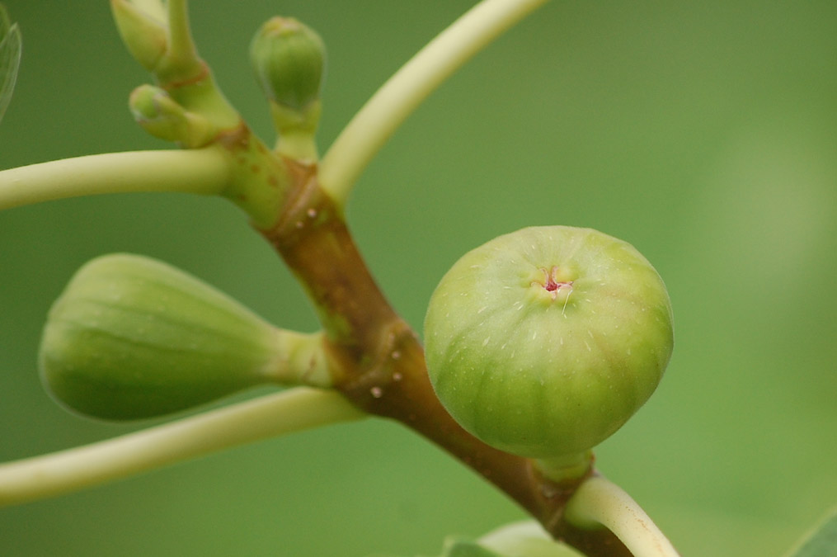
The estimated width of the unripe fig near (x=150, y=340) is 25 millimeters.
The round fig near (x=548, y=338) measures 33 millimeters across.
In this photo, of the round fig near (x=548, y=338) and the unripe fig near (x=150, y=340), the more distant one is the unripe fig.
Based on the photo, the length of the unripe fig near (x=150, y=340) is estimated at 41 millimeters.
